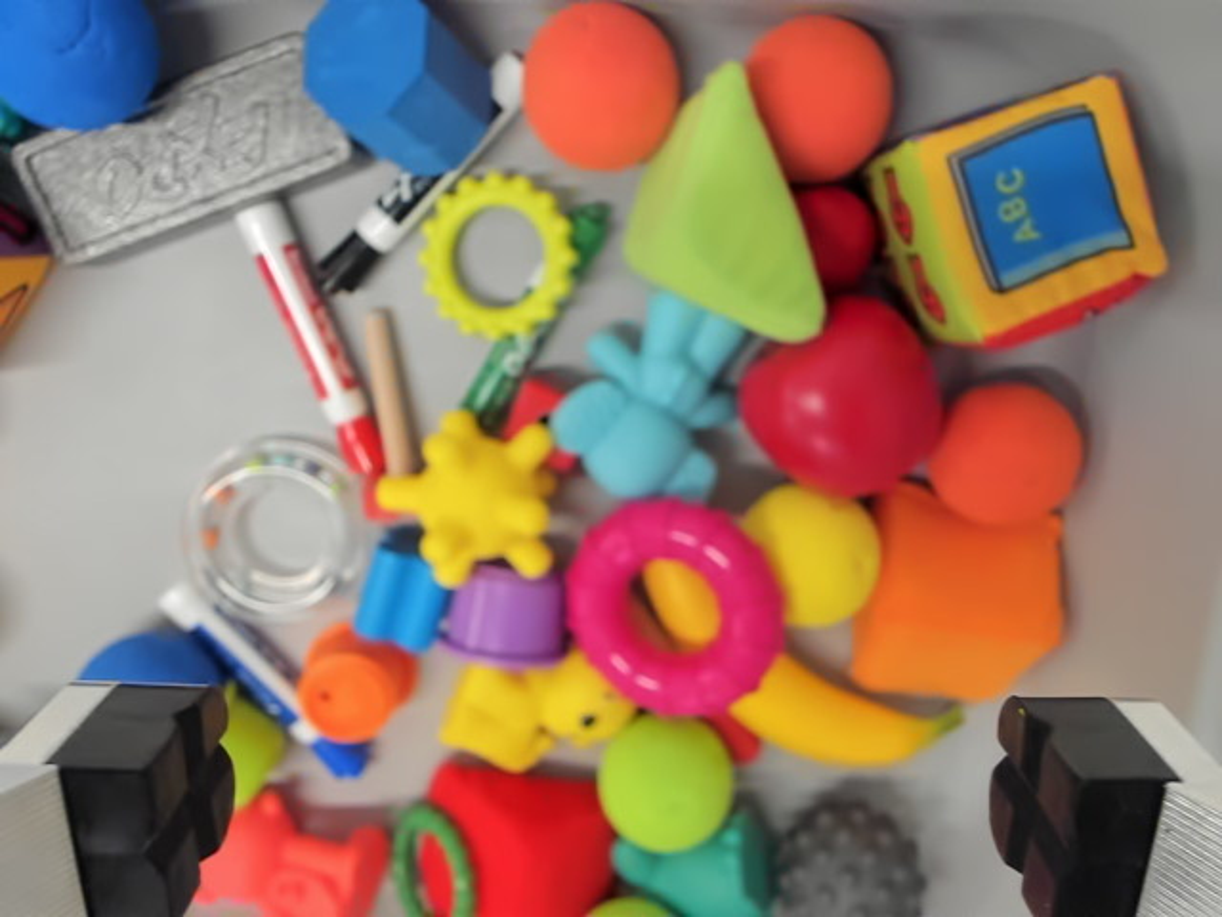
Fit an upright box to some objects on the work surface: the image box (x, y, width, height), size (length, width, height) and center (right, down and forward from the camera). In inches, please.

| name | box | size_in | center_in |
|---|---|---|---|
| ABC toy cube | [867, 75, 300, 273] | [3.2, 3.0, 2.8] | [5.6, -3.4, 14.8] |

